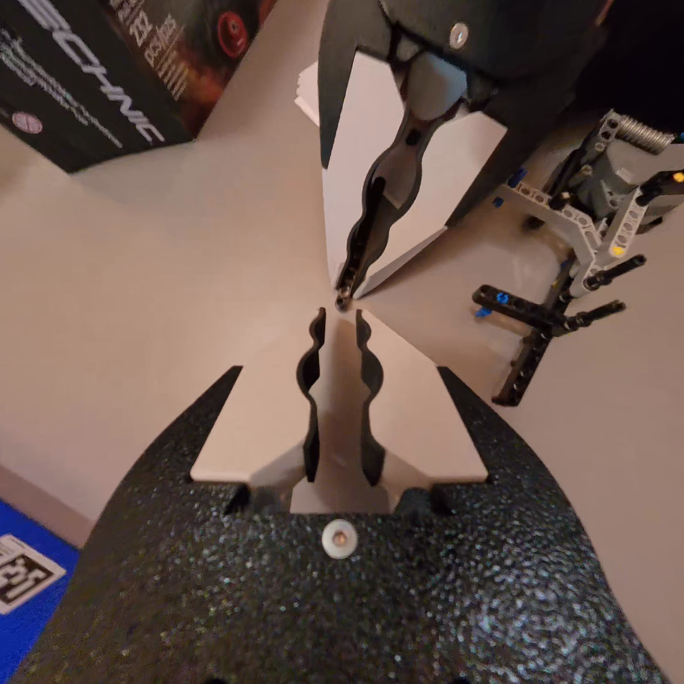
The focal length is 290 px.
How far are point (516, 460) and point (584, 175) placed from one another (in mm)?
145

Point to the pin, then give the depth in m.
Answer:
(341,302), 0.177 m

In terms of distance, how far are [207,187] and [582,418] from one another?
274 millimetres

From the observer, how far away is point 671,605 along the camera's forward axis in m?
0.156

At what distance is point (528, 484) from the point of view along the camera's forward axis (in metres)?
0.063

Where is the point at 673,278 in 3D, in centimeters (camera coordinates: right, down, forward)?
(19.8, -3.8, 17.2)

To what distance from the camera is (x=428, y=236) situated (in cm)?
13.9

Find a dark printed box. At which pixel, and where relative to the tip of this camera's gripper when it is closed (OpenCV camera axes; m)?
(92,74), offset (-0.125, -0.120, -0.008)

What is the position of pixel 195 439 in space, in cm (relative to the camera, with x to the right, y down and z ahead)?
(-3.7, 2.4, 7.1)

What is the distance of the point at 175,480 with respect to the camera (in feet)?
0.206

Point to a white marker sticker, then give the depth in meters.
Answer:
[22,581], 0.145 meters

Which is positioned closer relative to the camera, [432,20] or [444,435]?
[444,435]

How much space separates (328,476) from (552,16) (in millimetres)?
213

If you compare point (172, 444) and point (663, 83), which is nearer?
point (172, 444)

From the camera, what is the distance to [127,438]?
0.179 metres

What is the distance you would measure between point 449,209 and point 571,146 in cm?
12.6

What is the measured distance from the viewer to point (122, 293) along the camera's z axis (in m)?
0.187

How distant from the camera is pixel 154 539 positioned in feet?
0.175

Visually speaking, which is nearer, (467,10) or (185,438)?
(185,438)

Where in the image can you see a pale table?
(148, 296)

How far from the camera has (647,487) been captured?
162mm
